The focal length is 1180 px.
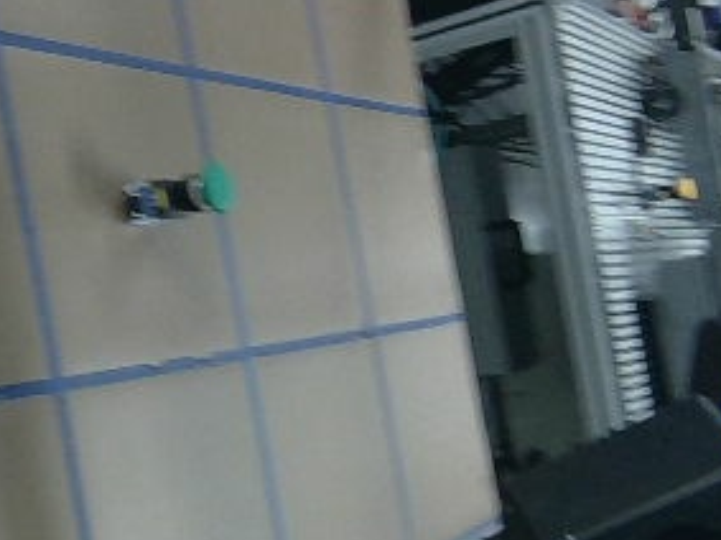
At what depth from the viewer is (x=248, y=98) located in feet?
3.52

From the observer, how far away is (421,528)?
123.1cm

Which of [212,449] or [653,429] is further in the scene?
[212,449]

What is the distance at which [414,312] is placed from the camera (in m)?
1.30

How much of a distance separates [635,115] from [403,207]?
3.532 feet

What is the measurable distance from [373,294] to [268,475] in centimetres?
28.9

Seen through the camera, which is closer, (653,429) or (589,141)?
(653,429)

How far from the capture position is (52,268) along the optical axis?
80.1cm

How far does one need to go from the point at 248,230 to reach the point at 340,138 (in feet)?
0.72

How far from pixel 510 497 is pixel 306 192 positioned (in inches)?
31.65

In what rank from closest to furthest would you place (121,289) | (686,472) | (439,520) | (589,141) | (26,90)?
(686,472) → (26,90) → (121,289) → (439,520) → (589,141)

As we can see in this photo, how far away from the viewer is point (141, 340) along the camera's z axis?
0.88 m

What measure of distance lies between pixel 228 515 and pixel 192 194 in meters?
0.26

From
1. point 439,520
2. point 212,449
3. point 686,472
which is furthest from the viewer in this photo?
point 439,520

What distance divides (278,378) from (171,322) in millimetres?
156

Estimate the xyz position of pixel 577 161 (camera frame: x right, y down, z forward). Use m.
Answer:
(0.336, -0.168, 1.952)

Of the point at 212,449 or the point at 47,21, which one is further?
the point at 212,449

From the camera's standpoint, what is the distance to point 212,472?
0.93 metres

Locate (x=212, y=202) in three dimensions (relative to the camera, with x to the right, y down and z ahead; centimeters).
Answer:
(-10.8, -5.0, 86.6)

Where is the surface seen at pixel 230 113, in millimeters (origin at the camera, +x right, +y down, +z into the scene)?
(-114, -137, 1043)

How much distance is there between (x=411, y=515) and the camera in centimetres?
121.7

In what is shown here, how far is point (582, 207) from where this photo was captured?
1947mm

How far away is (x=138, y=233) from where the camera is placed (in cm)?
89.7
